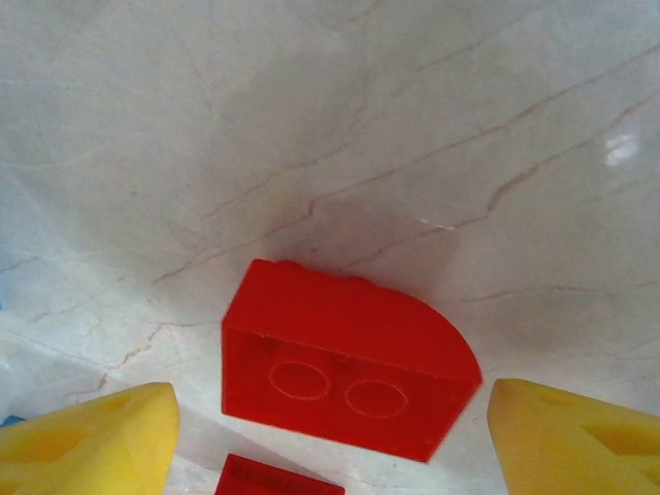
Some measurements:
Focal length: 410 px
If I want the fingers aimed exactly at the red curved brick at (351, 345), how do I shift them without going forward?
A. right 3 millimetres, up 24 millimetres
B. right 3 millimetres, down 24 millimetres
A. right 3 millimetres, up 24 millimetres
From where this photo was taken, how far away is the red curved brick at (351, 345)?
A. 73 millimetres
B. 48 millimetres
A. 73 millimetres
